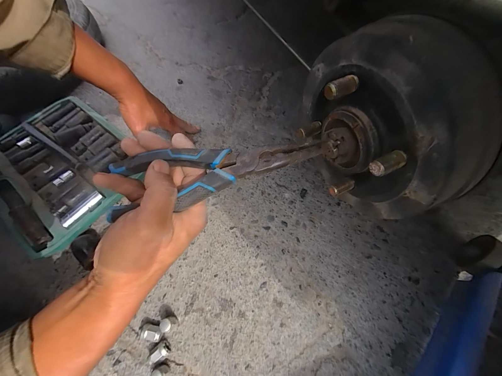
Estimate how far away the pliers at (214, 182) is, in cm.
19.8
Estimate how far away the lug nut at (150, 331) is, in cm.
34.7
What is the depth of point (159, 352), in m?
0.327
